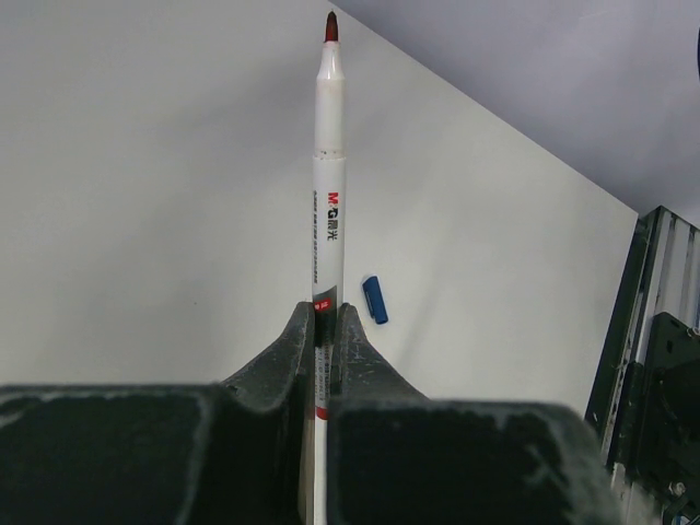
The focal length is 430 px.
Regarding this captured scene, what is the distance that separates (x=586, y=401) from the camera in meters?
0.39

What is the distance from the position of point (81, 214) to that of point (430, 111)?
1.341 ft

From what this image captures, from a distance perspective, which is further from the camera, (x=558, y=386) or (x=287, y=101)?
(x=287, y=101)

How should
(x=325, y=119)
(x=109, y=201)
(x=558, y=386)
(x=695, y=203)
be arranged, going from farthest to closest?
(x=695, y=203) → (x=558, y=386) → (x=109, y=201) → (x=325, y=119)

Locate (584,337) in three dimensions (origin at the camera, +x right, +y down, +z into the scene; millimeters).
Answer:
(236, 72, 425)

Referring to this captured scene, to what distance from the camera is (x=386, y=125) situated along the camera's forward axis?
0.50 metres

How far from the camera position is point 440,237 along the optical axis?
436 mm

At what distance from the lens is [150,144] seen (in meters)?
0.39

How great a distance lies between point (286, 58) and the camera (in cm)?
51.4

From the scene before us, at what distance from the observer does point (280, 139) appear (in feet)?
1.45

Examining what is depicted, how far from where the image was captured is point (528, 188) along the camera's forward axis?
0.52m

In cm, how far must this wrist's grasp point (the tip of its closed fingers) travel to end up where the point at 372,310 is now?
21.8

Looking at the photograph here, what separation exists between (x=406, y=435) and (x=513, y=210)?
50.1cm

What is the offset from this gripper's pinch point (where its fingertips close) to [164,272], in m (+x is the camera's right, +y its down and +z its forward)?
(-0.145, -0.013, 0.184)

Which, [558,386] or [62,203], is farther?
[558,386]

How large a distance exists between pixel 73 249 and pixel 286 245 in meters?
0.16

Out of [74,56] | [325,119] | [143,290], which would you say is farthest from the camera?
[74,56]

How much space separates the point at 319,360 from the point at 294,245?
0.25 meters

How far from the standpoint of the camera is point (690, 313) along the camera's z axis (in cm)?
48.5

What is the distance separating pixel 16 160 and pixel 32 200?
0.145ft

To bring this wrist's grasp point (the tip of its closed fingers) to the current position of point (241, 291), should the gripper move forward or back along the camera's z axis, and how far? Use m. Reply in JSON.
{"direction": "forward", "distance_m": 0.194}

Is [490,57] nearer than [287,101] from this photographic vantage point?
No

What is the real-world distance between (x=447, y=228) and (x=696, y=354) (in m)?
0.29

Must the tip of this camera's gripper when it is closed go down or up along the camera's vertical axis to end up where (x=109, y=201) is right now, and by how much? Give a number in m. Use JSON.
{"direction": "up", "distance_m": 0.071}

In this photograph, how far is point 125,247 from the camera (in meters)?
0.34

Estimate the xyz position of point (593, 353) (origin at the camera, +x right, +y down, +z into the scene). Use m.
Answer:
(0.241, 0.087, 0.418)

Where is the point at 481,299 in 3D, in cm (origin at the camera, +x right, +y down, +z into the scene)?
(12.8, 3.2, 41.2)
